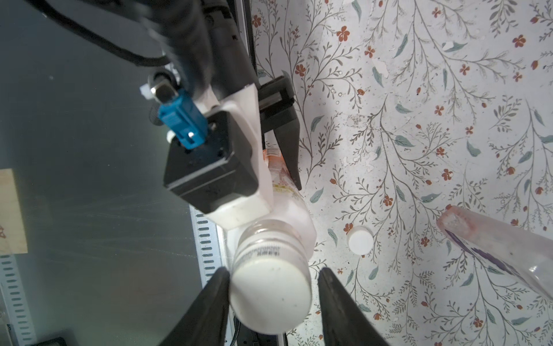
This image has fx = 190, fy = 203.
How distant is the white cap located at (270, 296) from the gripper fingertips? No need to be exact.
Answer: 1 cm
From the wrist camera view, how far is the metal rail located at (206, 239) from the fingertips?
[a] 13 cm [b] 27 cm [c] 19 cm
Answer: b
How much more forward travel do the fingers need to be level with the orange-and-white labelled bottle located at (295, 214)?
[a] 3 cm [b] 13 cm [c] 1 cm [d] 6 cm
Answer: a
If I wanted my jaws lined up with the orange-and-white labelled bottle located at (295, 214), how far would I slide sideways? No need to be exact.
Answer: Right by 1 cm
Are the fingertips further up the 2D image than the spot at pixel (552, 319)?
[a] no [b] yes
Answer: b
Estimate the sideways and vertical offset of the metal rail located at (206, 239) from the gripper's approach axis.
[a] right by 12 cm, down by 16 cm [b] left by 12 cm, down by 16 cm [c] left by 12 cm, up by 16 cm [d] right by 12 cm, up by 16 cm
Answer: b
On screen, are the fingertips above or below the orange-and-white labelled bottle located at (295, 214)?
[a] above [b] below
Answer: b
